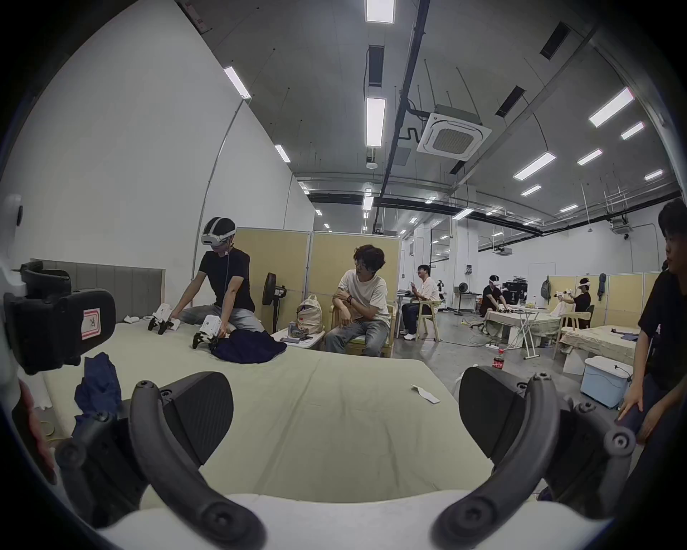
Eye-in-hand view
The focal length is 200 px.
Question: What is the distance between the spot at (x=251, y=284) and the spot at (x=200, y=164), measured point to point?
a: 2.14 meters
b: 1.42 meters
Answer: b: 1.42 meters

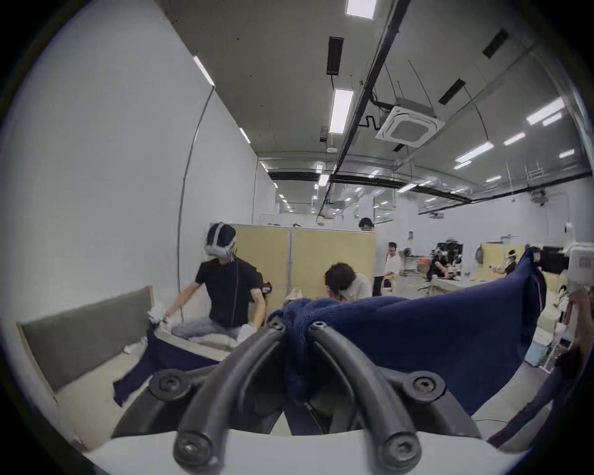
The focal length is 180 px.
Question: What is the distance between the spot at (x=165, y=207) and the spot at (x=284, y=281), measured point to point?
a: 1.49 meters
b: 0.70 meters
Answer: a: 1.49 meters

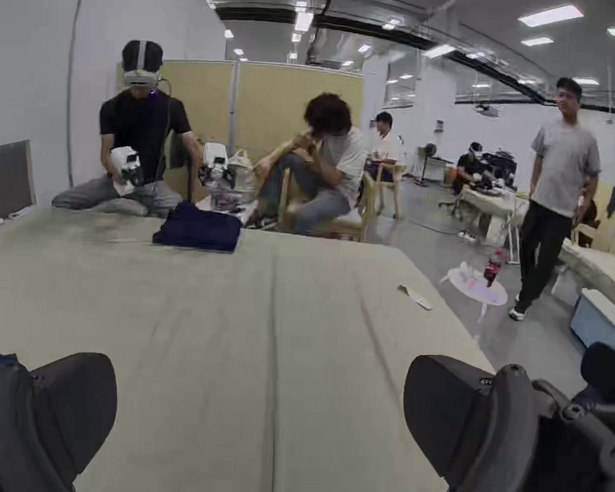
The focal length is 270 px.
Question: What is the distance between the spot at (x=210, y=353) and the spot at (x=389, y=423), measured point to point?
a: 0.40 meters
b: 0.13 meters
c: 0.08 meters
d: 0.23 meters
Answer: a: 0.40 meters

